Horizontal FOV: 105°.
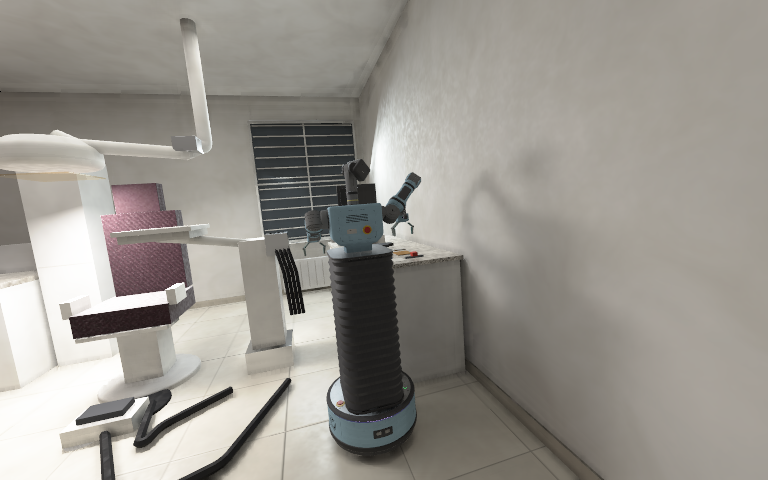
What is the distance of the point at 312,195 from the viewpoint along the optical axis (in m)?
4.646

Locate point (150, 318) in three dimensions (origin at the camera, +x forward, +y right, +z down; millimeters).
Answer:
(2189, -1723, 579)

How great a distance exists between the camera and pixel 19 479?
5.120 feet

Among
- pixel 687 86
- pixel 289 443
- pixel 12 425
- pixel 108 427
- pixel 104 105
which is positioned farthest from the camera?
pixel 104 105

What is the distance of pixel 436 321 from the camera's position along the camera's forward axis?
2119 millimetres

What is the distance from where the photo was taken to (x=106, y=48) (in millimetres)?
2887

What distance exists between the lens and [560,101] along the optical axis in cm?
122.2

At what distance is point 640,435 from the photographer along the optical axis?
1.057m

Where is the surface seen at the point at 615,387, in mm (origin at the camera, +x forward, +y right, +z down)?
(1127, 879, 560)

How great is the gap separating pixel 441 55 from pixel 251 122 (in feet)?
10.583

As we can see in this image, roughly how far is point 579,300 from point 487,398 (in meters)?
1.017

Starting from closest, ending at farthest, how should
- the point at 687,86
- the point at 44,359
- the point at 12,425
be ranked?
the point at 687,86
the point at 12,425
the point at 44,359

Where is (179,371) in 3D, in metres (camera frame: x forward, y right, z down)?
(2.431, -1.675, 1.077)

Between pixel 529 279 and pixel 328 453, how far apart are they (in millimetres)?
1388

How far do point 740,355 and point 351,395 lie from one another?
140.4 centimetres

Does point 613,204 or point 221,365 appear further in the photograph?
point 221,365

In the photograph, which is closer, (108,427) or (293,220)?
(108,427)

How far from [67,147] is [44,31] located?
154.3 cm

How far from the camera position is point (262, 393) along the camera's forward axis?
2141mm

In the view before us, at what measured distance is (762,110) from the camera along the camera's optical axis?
0.703 meters

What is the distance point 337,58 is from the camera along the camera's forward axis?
3437mm

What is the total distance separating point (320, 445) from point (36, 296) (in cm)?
309.2

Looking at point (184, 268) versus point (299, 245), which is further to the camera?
point (299, 245)
